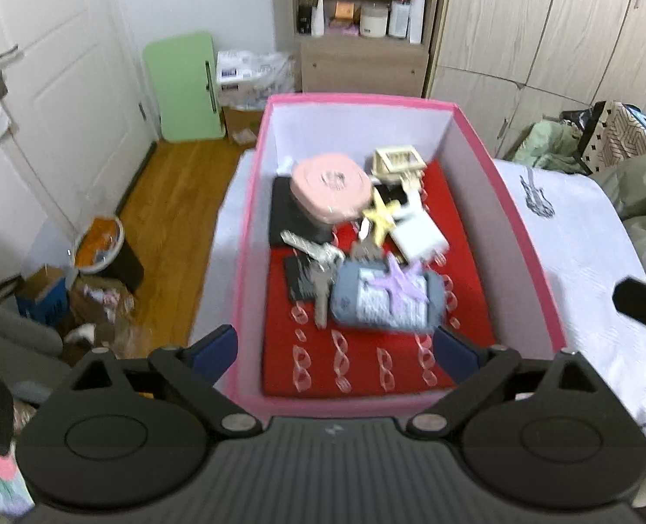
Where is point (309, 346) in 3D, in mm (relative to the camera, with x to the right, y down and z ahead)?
(-11, 69, 262)

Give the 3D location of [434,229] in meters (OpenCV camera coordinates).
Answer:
(0.104, -0.030, 0.294)

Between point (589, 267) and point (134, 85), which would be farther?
point (134, 85)

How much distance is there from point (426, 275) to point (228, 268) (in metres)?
0.19

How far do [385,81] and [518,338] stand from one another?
111.3 cm

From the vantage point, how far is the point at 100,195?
1.18m

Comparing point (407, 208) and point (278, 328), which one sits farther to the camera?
point (407, 208)

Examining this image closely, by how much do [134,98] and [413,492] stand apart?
5.982 feet

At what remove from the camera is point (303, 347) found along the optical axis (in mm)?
261

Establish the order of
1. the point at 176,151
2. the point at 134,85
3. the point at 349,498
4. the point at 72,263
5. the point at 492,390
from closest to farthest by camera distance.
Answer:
the point at 349,498, the point at 492,390, the point at 72,263, the point at 134,85, the point at 176,151

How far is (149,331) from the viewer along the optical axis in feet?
3.41

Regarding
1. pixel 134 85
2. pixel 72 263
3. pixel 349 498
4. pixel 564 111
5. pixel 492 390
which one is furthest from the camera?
pixel 134 85

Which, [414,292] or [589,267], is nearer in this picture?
[414,292]

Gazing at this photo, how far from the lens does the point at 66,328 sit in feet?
2.65

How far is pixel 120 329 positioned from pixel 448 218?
108.4 centimetres

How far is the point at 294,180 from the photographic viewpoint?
1.006 ft

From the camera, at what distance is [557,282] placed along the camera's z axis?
310mm

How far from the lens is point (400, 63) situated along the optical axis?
99.0 cm

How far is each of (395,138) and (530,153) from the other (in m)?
1.09

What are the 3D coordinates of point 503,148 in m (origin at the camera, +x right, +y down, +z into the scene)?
(0.790, -0.501, 1.221)

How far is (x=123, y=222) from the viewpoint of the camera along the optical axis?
130.5 cm

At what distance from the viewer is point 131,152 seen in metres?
1.38

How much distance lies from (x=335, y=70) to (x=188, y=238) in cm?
86.4
